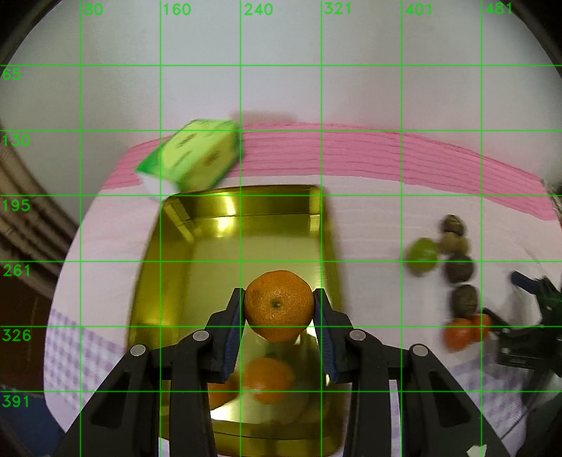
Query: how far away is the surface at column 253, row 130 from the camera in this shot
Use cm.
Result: Approx. 35.7 cm.
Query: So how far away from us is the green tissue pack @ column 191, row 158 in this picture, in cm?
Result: Approx. 23.5 cm.
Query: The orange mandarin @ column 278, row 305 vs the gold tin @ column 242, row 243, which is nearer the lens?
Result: The orange mandarin.
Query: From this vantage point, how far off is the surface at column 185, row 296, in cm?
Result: Approx. 20.8 cm.
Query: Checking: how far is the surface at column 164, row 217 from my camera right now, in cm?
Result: Approx. 21.8 cm.
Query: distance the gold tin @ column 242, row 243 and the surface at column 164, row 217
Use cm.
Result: Approx. 9.5 cm.
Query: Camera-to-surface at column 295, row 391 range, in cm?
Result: Approx. 15.6 cm.
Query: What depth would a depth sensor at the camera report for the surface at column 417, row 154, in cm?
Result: Approx. 30.3 cm.
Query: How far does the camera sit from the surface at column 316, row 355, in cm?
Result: Approx. 17.2 cm.
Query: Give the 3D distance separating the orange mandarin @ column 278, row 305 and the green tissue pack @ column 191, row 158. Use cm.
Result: Approx. 21.5 cm.
